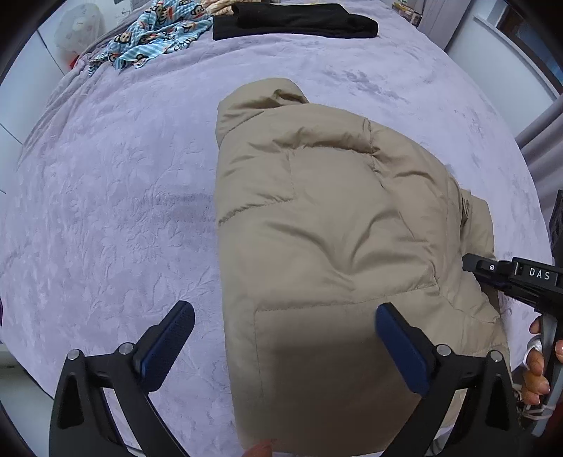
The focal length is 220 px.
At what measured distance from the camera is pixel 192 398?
178 mm

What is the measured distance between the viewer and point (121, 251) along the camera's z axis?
0.234 metres

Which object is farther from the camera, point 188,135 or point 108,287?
point 188,135

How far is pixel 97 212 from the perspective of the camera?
0.247m

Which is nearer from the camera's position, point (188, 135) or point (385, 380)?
point (385, 380)

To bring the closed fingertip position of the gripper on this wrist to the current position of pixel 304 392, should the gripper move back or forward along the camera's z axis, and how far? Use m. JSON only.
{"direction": "back", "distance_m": 0.022}

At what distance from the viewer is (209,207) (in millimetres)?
253

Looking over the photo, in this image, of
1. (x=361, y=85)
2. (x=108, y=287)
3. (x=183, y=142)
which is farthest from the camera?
(x=361, y=85)

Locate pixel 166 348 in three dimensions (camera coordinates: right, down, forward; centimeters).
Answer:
(-4.9, 4.6, 7.4)

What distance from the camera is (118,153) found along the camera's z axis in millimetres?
275

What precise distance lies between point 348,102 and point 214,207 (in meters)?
0.278

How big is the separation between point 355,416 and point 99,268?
1.127 ft

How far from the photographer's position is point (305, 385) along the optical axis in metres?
0.109

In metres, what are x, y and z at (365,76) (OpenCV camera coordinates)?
(0.165, -0.330, 0.322)

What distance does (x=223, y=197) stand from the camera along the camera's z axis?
16.8 centimetres

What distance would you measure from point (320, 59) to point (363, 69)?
0.093 metres

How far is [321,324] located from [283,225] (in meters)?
0.065

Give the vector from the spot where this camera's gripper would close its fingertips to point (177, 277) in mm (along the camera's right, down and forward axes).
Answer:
(-122, 7, 97)

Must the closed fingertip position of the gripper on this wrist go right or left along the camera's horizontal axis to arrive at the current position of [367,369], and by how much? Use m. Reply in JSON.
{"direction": "right", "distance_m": 0.053}

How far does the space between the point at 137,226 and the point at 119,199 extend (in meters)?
0.066

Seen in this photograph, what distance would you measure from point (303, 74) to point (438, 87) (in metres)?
0.351

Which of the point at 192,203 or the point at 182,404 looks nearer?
the point at 182,404

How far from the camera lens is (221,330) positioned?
0.686 ft

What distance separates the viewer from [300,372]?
0.111 m

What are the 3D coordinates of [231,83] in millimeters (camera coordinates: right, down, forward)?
(-95, -286, 312)

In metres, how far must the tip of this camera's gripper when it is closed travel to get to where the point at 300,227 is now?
0.045

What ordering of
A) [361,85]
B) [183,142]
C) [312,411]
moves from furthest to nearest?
[361,85]
[183,142]
[312,411]
